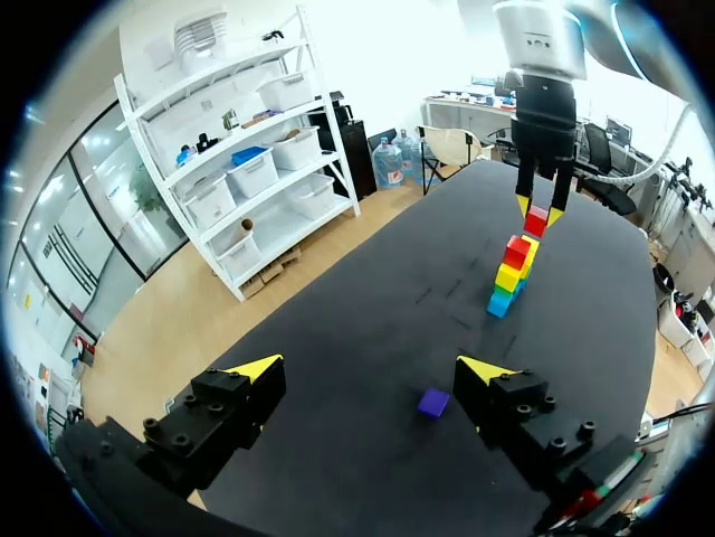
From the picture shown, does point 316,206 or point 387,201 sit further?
point 387,201

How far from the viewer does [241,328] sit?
4.354 feet

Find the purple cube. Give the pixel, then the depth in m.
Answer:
[432, 403], 0.239 m

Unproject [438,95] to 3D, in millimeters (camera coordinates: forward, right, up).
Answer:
(2098, 826, 2090)

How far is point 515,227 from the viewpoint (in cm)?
44.8

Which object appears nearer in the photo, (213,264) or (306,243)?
(213,264)

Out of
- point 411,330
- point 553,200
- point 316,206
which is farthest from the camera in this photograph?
point 316,206

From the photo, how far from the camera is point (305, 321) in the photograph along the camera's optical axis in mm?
388

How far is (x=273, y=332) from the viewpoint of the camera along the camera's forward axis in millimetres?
382

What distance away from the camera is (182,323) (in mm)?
1432

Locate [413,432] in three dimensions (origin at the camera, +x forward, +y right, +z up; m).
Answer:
(0.242, 0.057, -0.198)

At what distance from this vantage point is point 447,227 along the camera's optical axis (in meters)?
0.486

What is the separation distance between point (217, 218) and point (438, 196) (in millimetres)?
1200

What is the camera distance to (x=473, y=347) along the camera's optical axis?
30.3cm

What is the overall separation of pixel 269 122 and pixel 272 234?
0.823 meters

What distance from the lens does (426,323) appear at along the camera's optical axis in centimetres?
34.5

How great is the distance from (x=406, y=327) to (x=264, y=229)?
1.649 metres

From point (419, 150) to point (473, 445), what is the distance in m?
2.063
